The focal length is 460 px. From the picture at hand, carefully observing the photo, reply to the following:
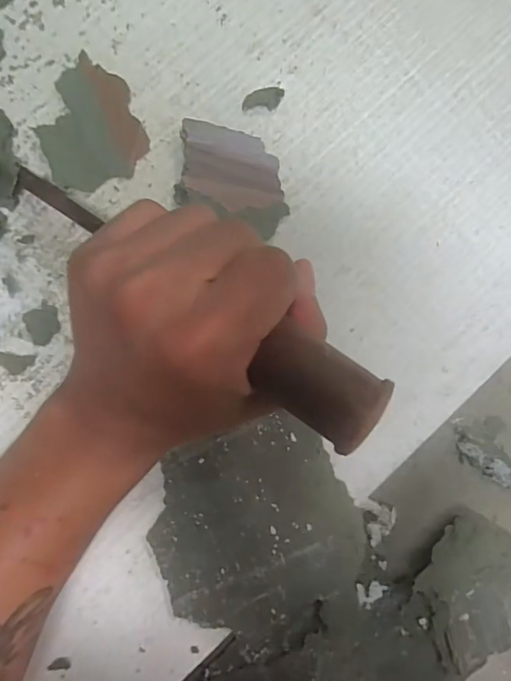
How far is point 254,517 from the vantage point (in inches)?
10.32

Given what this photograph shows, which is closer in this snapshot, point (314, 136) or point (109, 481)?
point (109, 481)

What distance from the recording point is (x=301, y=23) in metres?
0.274

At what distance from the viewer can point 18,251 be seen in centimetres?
26.0

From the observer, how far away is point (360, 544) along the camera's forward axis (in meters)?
0.270

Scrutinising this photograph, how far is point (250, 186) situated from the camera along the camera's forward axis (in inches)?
10.39

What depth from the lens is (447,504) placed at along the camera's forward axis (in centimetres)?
32.4

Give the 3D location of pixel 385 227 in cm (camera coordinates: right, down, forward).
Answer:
(7.7, -6.7, 27.4)

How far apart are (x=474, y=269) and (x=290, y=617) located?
0.257 metres

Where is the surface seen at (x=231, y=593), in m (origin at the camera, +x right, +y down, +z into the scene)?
(-0.014, 0.142, 0.261)

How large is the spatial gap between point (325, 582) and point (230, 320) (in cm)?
18.6

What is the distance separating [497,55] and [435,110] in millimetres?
53

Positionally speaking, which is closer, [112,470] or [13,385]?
[112,470]

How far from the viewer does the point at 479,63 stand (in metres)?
0.282

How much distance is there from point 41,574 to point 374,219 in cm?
24.8

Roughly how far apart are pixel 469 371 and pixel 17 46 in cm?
32.0

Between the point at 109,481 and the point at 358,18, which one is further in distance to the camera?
the point at 358,18

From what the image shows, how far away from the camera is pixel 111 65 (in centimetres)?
26.4

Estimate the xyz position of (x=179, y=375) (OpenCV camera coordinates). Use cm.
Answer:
(-2.6, 1.2, 16.0)

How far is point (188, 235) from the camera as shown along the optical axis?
0.184m

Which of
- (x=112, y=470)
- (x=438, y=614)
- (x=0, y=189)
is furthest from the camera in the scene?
(x=438, y=614)

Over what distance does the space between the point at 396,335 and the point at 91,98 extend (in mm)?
221

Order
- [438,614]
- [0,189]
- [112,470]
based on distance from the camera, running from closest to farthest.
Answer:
[112,470] < [0,189] < [438,614]
